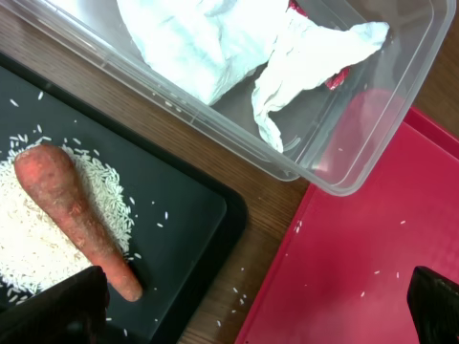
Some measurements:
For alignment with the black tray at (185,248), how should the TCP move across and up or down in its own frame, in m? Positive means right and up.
[-0.070, -0.118]
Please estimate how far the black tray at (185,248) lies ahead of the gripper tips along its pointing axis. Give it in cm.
15.7
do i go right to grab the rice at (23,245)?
no
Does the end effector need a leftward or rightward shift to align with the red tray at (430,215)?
right
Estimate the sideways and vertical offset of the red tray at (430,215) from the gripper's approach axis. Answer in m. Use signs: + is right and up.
[0.205, -0.138]
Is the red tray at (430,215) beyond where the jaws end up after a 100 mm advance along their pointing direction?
yes
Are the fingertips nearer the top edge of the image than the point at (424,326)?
yes
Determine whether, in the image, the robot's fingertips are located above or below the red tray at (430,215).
below
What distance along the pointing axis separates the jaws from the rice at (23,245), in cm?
12.4
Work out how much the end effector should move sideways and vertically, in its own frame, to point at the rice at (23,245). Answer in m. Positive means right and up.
[-0.189, -0.088]
